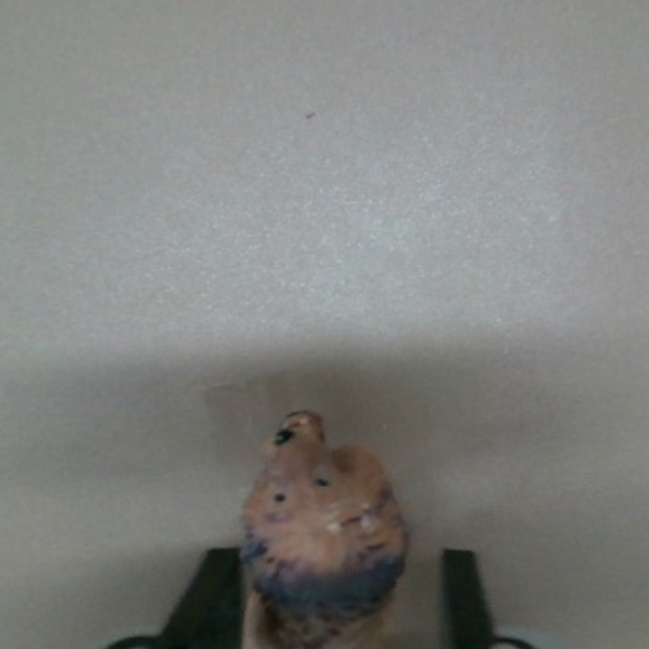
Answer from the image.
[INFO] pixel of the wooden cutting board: No wooden cutting board in this image.
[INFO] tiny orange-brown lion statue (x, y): (320, 582)
